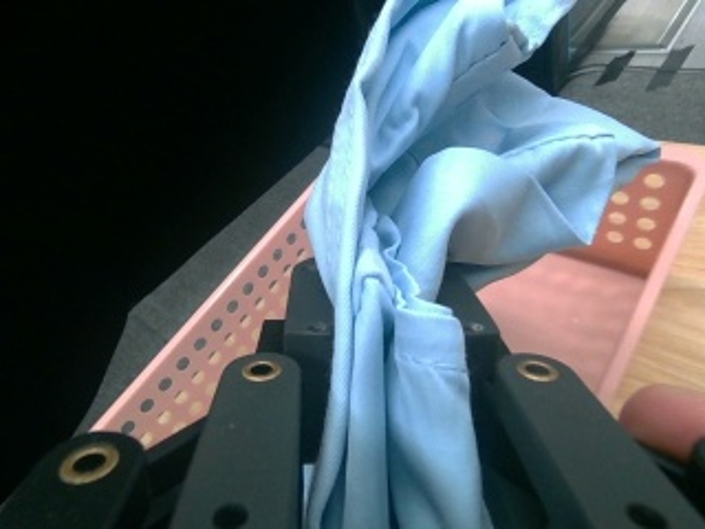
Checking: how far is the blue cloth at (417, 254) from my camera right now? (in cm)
9 centimetres, roughly.

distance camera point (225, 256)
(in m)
Around 1.25 metres.

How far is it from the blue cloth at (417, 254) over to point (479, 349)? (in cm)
2 centimetres or so.

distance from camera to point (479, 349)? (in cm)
It's 8 centimetres away.

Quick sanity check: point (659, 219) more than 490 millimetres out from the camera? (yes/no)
No

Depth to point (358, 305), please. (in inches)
Maybe 3 inches.

